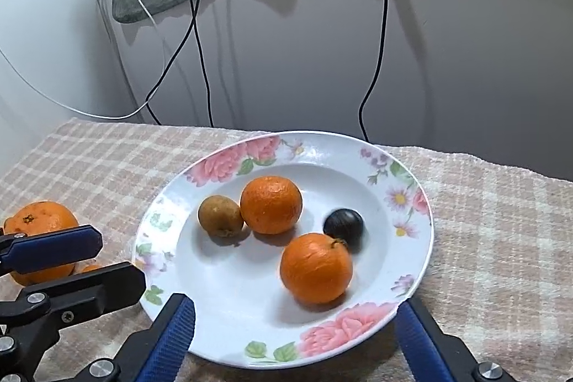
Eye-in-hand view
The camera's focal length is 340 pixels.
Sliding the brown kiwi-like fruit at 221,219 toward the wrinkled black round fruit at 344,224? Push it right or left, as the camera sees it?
right
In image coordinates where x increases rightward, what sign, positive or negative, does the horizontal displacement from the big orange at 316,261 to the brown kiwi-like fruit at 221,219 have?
negative
